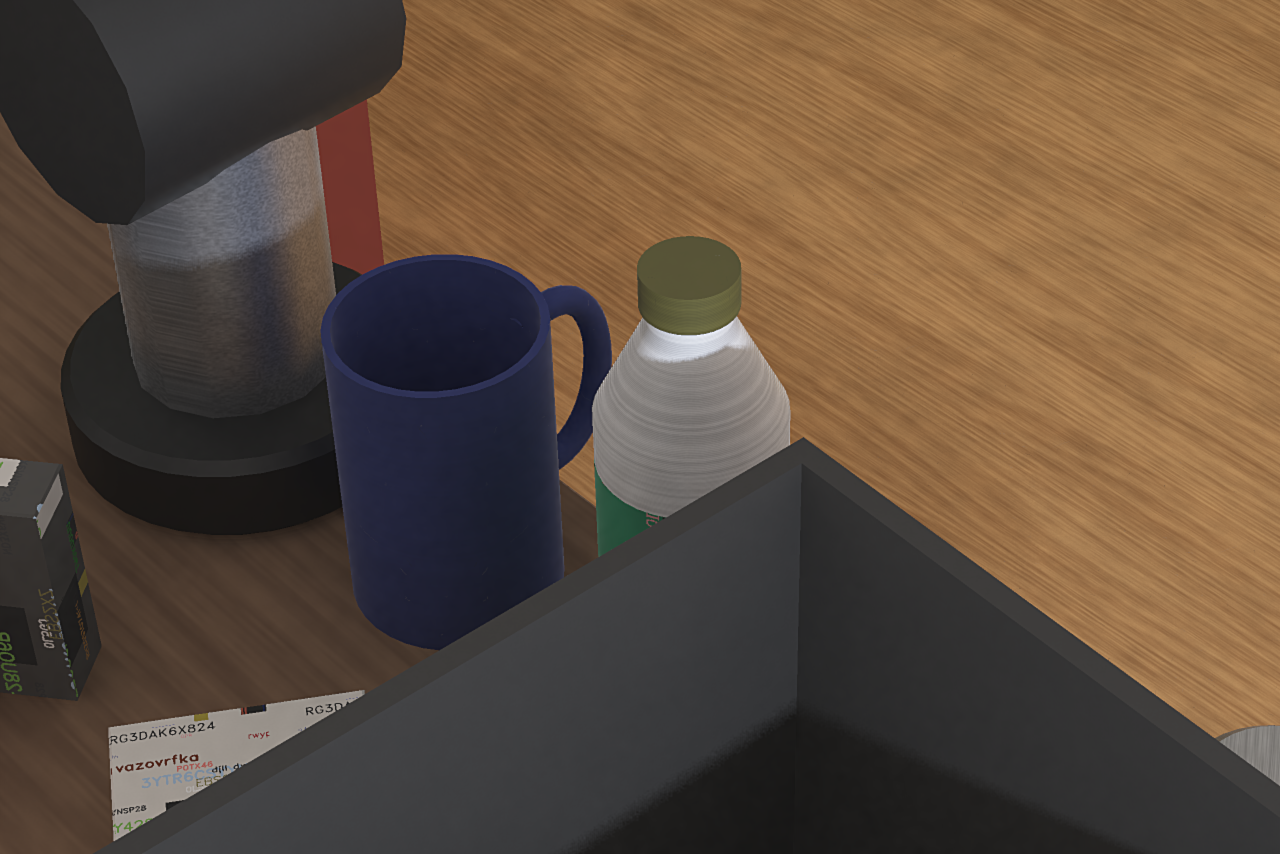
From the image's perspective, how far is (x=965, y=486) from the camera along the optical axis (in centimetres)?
205.1

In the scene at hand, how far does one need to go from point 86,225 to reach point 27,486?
0.265 m

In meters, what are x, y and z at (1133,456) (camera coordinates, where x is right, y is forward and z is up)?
(0.372, 2.072, -0.022)

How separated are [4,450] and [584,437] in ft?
0.716

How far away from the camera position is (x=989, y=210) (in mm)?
2310

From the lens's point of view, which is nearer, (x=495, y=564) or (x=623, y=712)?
(x=623, y=712)

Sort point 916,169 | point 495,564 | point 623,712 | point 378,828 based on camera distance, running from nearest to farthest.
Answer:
point 378,828
point 623,712
point 495,564
point 916,169

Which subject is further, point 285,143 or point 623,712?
point 285,143

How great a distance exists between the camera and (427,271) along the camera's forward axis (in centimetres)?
90.4

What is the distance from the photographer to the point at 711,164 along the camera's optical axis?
237.0cm

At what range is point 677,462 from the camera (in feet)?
2.626

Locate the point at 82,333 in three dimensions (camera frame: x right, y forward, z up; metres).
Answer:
(-0.202, 0.998, 0.034)

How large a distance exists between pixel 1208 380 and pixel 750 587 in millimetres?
1452

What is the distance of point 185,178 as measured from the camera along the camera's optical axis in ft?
2.850

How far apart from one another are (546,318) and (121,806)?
20.1 centimetres

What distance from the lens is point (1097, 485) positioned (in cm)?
204.8

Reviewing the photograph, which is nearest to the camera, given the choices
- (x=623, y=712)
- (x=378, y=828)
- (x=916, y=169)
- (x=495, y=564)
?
(x=378, y=828)

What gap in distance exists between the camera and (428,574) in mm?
898

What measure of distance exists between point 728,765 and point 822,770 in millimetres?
31

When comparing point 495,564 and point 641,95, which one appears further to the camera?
point 641,95

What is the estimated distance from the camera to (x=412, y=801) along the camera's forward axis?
69.4cm

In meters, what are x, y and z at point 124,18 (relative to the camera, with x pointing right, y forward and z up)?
(-0.157, 0.835, 0.124)

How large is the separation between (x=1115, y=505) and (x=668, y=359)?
128.7cm
